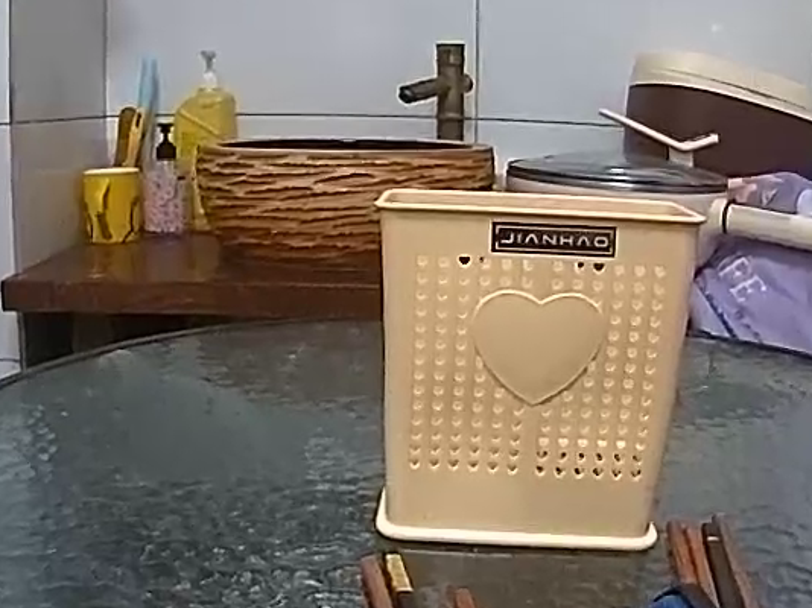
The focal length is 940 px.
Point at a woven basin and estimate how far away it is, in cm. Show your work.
Pixel: (274, 195)
Endpoints: (345, 140), (345, 257)
Size in the image = 257 - 140 = 117 px
Real size ~ 13.6 cm
Distance from the camera = focal length * real size / size in the image = 940 * 13.6 / 117 = 109.3 cm
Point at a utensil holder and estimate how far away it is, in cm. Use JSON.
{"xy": [528, 312], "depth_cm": 38.9}
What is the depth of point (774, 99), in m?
1.160
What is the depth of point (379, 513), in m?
0.441
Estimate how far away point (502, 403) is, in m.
0.404
